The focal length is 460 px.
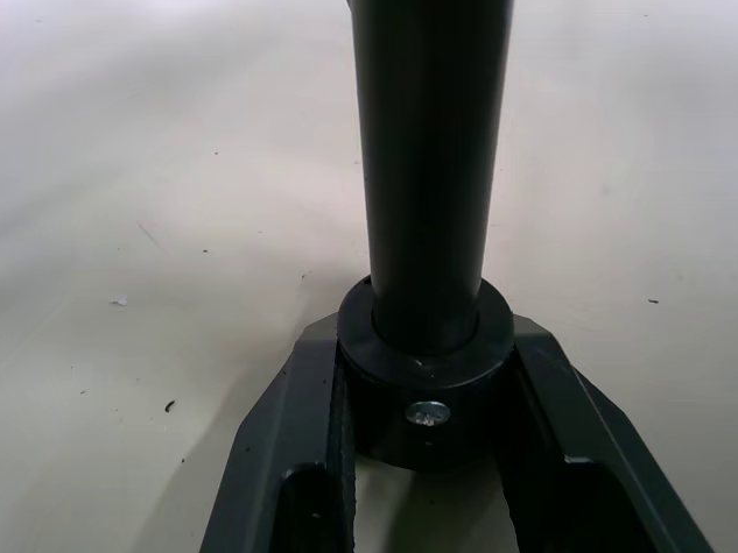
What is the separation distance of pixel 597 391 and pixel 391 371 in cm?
3.0

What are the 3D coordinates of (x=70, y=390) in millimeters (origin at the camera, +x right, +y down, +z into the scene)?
(-66, 25, 100)

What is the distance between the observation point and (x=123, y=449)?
0.091 metres

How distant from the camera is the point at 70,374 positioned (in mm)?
102

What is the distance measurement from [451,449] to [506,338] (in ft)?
0.069

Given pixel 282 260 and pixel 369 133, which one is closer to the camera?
pixel 369 133

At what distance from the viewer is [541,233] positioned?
128mm

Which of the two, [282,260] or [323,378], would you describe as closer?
[323,378]

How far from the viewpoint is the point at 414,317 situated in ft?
0.216

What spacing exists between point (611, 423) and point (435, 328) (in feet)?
0.088

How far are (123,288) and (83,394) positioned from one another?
1.20 inches

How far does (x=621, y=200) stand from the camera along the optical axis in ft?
0.449

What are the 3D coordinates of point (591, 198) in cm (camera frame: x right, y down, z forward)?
(6.7, -2.4, 13.7)

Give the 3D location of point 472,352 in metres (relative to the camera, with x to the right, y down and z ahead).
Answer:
(0.016, 0.011, 0.069)

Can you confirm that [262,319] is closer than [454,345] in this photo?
No

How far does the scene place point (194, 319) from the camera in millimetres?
112

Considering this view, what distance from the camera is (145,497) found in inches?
3.36

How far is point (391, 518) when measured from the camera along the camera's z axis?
0.083 m

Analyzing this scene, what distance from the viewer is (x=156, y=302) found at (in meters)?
0.116

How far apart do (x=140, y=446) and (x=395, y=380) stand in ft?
0.194
